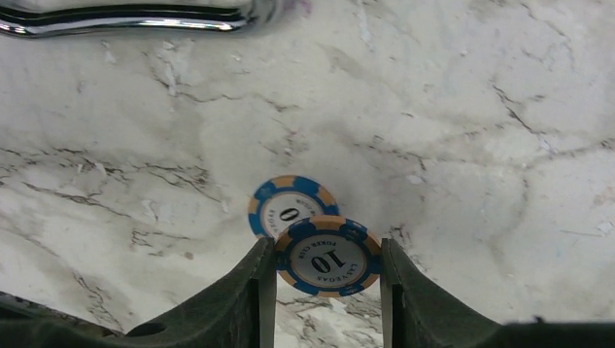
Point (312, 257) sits 146 millimetres from the camera.
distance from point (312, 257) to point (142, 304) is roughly 123 millimetres
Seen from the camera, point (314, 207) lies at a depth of 180 millimetres.
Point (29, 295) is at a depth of 234 millimetres.
